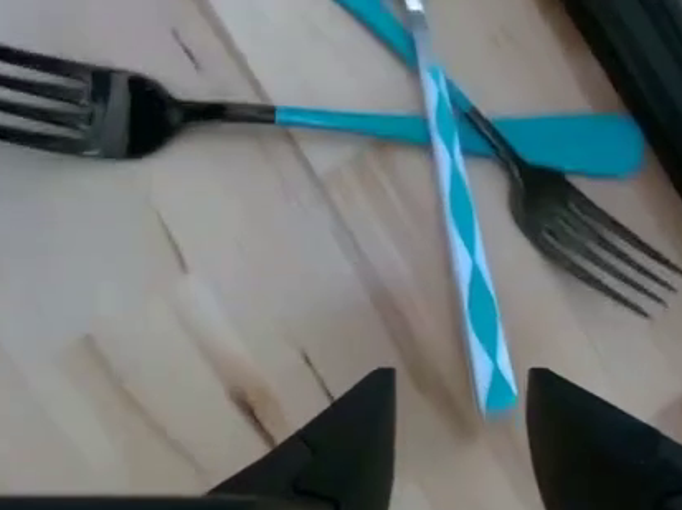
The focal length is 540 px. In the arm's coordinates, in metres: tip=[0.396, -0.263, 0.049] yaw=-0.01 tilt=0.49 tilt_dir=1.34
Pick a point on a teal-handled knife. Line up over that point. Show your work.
Teal-handled knife: at (481, 316)
Going straight down, the gripper lands at: (431, 381)
Error right in the image ≈ 0.012 m
Error up in the image ≈ 0.018 m
Image right, in the arm's axes = (cos(yaw), sin(yaw)) = (cos(-0.01), sin(-0.01)) = (1.000, -0.010)
Image up, in the arm's axes = (-sin(yaw), cos(yaw)) = (0.010, 1.000)
Move = error right · image right + error up · image up = 0.012 · (1.000, -0.010) + 0.018 · (0.010, 1.000) = (0.012, 0.018) m
New position = tip + move = (0.396, -0.263) + (0.012, 0.018) = (0.408, -0.245) m
Length of the move = √(0.012² + 0.018²) = 0.022 m
Lined up before the move (within 0.02 m)? 0.022 ≥ 0.02, so no
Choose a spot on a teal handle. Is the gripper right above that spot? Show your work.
Teal handle: at (577, 142)
Going straight down, the gripper lands at: (431, 381)
Error right in the image ≈ 0.043 m
Error up in the image ≈ 0.072 m
Image right, in the arm's axes = (cos(yaw), sin(yaw)) = (cos(-0.01), sin(-0.01)) = (1.000, -0.010)
Image up, in the arm's axes = (-sin(yaw), cos(yaw)) = (0.010, 1.000)
Move = error right · image right + error up · image up = 0.043 · (1.000, -0.010) + 0.072 · (0.010, 1.000) = (0.044, 0.072) m
New position = tip + move = (0.396, -0.263) + (0.044, 0.072) = (0.440, -0.191) m
Length of the move = √(0.044² + 0.072²) = 0.084 m
Lined up (within 0.02 m)? 0.084 ≥ 0.02, so no
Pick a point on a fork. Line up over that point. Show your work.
Fork: at (114, 116)
Going straight down, the gripper lands at: (431, 381)
Error right in the image ≈ -0.091 m
Error up in the image ≈ 0.073 m
Image right, in the arm's axes = (cos(yaw), sin(yaw)) = (cos(-0.01), sin(-0.01)) = (1.000, -0.010)
Image up, in the arm's axes = (-sin(yaw), cos(yaw)) = (0.010, 1.000)
Move = error right · image right + error up · image up = -0.091 · (1.000, -0.010) + 0.073 · (0.010, 1.000) = (-0.090, 0.074) m
New position = tip + move = (0.396, -0.263) + (-0.090, 0.074) = (0.306, -0.189) m
Length of the move = √((-0.090)² + 0.074²) = 0.117 m
Lined up before the move (within 0.02 m)? 0.117 ≥ 0.02, so no
